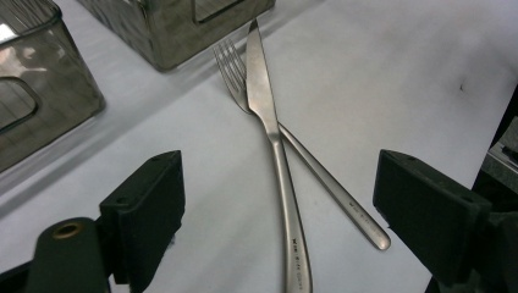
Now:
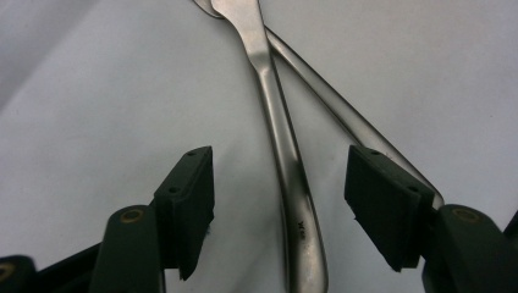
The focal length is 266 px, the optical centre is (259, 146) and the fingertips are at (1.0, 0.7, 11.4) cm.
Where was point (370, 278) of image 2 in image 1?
out of view
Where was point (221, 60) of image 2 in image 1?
[250, 136]
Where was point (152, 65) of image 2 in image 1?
[206, 132]
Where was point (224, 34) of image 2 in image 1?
[253, 123]
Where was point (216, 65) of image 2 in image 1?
[246, 138]
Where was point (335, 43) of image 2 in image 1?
[319, 137]
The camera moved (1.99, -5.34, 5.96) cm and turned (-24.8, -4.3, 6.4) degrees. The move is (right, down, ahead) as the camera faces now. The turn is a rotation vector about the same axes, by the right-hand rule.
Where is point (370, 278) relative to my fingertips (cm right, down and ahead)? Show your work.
Match in image 1: out of view, so can't triangulate
Depth ≈ 12.3 cm
Right of the camera = (x - centre x) · depth / focal length = (370 - 259) · 12.3 / 266 = 5.1 cm
Down from the camera = (y - centre y) · depth / focal length = (278 - 146) · 12.3 / 266 = 6.1 cm
Offset = (right, down, depth) - fingertips = (5.1, 6.1, 12.3) - (1.0, 0.7, 11.4) = (4.1, 5.4, 0.9) cm
Is that point where the fingertips would close? no
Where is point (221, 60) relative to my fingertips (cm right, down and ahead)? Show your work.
Match in image 1: (250, 136)
Lens distortion: small
Without the rotation = (250, 136) rotated by (24.8, 4.3, -6.4) degrees = (262, 11)
Parallax in y = 11 - 60 = -49 px
Pixels from centre = 11 - 146 = -135 px
Depth = (focal length · move down - pixels from centre · move ahead) / parallax = (266 · (-5.34) - (-135) · 5.96) / (-49) = (-1420.44 - (-804.6)) / (-49) = -615.84 / (-49) = 12.6 cm
Right of the camera = (x - centre x) · depth / focal length = (221 - 259) · 12.6 / 266 = -1.8 cm
Down from the camera = (y - centre y) · depth / focal length = (60 - 146) · 12.6 / 266 = -4.1 cm
Offset = (right, down, depth) - fingertips = (-1.8, -4.1, 12.6) - (1.0, 0.7, 11.4) = (-2.8, -4.8, 1.2) cm
Is that point where the fingertips would close? no
